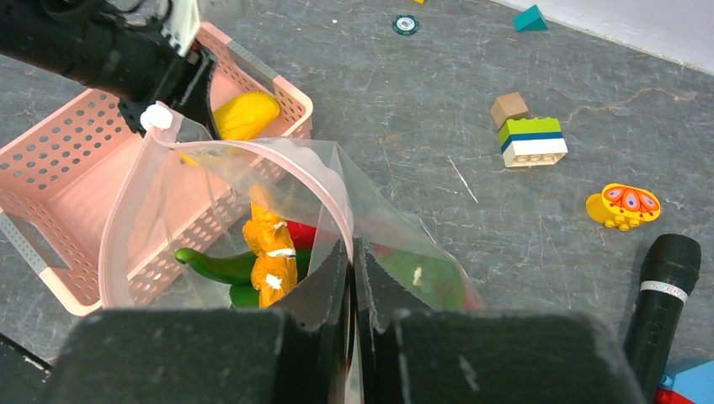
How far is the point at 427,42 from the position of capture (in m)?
0.53

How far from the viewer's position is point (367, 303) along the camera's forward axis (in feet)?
0.27

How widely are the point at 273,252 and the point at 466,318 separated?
196 millimetres

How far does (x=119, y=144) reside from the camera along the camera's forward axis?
1.500ft

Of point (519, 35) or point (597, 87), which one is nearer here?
point (597, 87)

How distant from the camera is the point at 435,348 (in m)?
0.03

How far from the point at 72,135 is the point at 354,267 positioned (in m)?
0.45

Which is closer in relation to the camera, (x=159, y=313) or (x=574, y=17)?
(x=159, y=313)

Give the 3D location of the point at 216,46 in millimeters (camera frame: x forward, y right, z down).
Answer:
(443, -170, -192)

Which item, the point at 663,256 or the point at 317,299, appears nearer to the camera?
the point at 317,299

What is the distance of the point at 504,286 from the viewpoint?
0.40m

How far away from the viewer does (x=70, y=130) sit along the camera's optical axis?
0.40m

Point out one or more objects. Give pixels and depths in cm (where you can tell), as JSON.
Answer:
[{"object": "brown cube", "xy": [509, 108], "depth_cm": 45.0}, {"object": "black cylinder", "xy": [665, 287], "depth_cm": 36.3}, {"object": "butterfly toy", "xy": [625, 204], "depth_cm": 40.0}, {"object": "clear zip-top bag", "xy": [253, 180]}]

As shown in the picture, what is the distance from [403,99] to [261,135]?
0.19m

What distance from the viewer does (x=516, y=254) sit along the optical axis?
0.41 metres

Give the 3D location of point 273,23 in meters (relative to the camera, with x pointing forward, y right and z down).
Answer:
(0.543, -0.123, -0.269)

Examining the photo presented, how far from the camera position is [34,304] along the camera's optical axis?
391 mm

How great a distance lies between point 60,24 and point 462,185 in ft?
1.31
